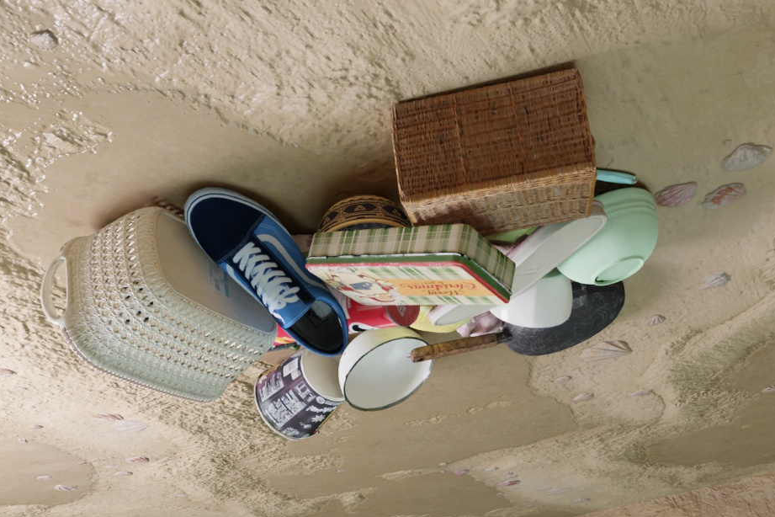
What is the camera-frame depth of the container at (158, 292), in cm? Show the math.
Opposite edges: (70, 240), (217, 398)
Real span parallel to the image plane ~ 25.1 cm
Span in the image = sqrt((217 - 70)**2 + (398 - 240)**2) = 216 px
Focal length ~ 770 px
Depth = focal length * real span / span in the image = 770 * 25.1 / 216 = 89.5 cm
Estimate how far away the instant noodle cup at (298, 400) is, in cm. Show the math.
Opposite edges: (254, 397), (343, 397)
Real span parallel to the image plane ~ 14.4 cm
Span in the image = 343 - 254 = 89 px
Depth = focal length * real span / span in the image = 770 * 14.4 / 89 = 124.6 cm
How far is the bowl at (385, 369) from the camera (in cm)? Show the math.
Opposite edges: (338, 367), (432, 367)
Real span parallel to the image plane ~ 14.6 cm
Span in the image = 432 - 338 = 94 px
Depth = focal length * real span / span in the image = 770 * 14.6 / 94 = 119.6 cm
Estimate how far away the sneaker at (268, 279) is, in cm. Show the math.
Opposite edges: (192, 193), (346, 344)
Real span parallel to the image plane ~ 24.0 cm
Span in the image = sqrt((346 - 192)**2 + (344 - 193)**2) = 216 px
Depth = focal length * real span / span in the image = 770 * 24.0 / 216 = 85.6 cm
